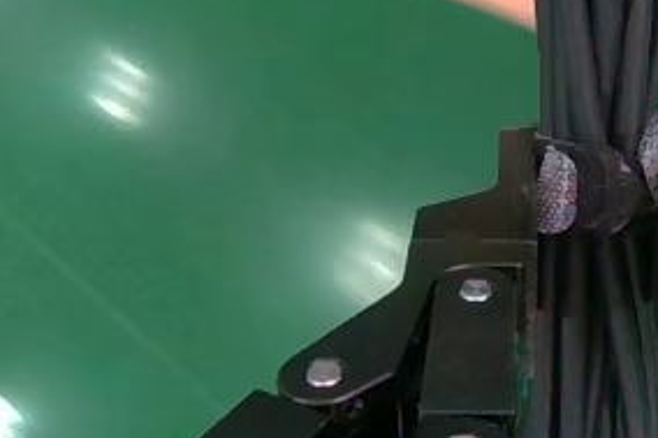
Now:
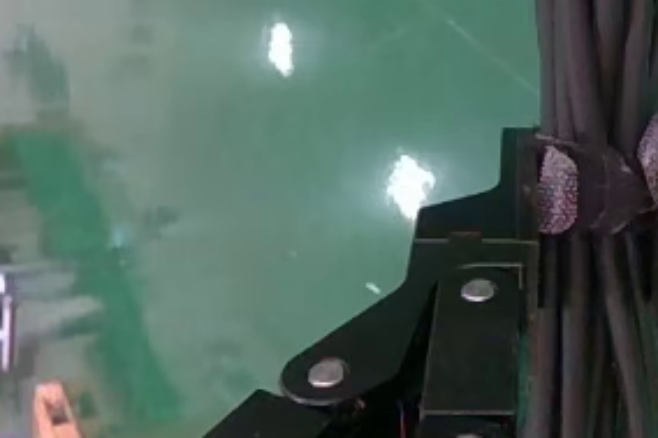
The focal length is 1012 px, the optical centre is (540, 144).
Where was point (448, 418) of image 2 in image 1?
on the gripper
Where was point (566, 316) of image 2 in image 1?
moved
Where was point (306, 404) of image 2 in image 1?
on the gripper
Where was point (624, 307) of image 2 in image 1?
moved
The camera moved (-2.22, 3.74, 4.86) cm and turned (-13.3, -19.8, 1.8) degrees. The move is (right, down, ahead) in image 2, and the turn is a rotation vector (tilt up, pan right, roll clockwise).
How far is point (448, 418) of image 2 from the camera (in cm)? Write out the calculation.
In image 1: it moves with the camera, so can't triangulate
Estimated depth ≈ 9.9 cm
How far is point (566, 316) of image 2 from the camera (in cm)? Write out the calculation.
In image 1: it moved, so can't triangulate
Estimated depth ≈ 15.4 cm
